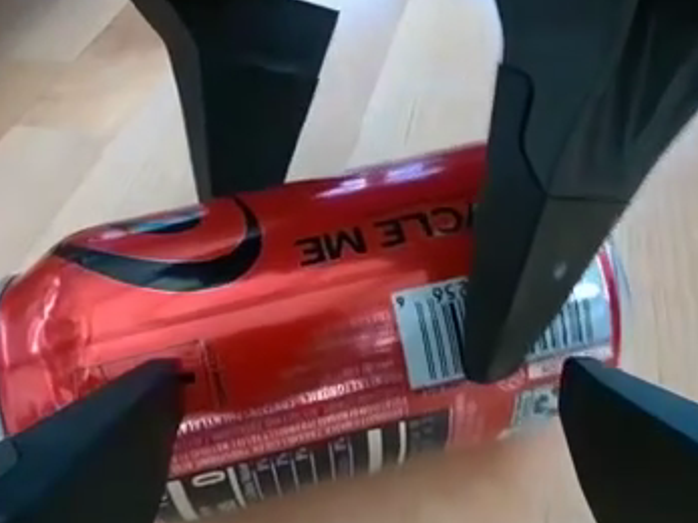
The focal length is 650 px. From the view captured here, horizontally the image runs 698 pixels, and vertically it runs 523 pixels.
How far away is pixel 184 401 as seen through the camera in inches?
4.24

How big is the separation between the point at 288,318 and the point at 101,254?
36 millimetres

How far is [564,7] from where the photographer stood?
89 mm

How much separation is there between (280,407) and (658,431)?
0.196 feet

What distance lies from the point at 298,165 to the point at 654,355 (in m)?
0.128

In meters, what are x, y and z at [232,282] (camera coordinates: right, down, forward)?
(-0.021, 0.004, 0.113)

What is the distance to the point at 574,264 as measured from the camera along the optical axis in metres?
0.107

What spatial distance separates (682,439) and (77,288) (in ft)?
0.308

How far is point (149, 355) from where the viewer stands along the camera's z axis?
0.358 ft

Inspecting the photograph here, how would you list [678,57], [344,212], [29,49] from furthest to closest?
1. [29,49]
2. [344,212]
3. [678,57]

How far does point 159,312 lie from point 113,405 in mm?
29

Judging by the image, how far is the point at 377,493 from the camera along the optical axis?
5.98 inches

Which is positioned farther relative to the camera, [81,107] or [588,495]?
[81,107]

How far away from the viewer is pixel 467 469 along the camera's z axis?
0.511 feet

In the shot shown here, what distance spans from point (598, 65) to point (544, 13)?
1.0 cm

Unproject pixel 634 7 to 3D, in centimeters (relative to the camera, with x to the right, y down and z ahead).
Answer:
(3.6, -3.2, 8.6)

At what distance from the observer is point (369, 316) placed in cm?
11.5

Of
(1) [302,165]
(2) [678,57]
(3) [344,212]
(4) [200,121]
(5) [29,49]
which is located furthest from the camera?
(5) [29,49]

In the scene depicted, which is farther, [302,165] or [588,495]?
[302,165]

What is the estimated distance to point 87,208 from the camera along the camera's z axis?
22.1cm

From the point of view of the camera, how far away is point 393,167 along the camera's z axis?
0.424 ft

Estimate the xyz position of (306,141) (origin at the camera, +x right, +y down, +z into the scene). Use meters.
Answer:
(-0.016, -0.045, 0.243)

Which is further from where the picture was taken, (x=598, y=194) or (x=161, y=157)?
(x=161, y=157)
